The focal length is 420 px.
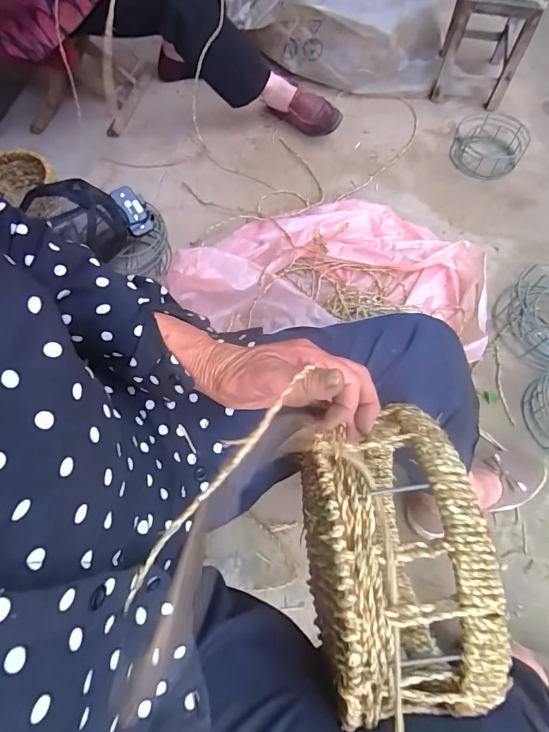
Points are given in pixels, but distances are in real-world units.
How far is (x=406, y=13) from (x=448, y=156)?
1.524 ft

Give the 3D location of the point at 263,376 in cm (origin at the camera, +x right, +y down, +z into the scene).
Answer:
(-0.7, 0.5, 30.0)

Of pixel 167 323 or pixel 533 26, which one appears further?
pixel 533 26

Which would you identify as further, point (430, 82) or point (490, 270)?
point (430, 82)

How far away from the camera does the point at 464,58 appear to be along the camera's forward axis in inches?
49.61

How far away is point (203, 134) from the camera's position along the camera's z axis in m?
1.134

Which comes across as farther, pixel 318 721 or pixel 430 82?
pixel 430 82

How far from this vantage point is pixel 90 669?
8.84 inches

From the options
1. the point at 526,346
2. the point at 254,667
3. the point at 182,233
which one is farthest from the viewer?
the point at 182,233

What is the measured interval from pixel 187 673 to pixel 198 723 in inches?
1.12

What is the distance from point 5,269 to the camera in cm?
19.9

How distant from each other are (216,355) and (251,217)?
2.445ft

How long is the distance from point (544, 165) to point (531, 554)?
0.966 meters

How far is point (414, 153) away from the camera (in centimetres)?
110.4

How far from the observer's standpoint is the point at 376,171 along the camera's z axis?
107.2 centimetres

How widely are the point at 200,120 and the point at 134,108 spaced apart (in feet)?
0.620

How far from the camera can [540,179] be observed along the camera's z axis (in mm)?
1054

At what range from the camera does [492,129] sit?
3.541 feet

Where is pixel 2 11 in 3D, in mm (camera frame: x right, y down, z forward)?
(-572, -747, 789)

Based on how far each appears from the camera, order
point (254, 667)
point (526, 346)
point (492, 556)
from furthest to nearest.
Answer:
point (526, 346), point (254, 667), point (492, 556)

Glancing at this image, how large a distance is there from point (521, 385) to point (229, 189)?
2.688ft

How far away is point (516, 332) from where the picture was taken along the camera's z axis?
0.899 meters

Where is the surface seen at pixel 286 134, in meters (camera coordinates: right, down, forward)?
(0.035, -0.685, 1.152)
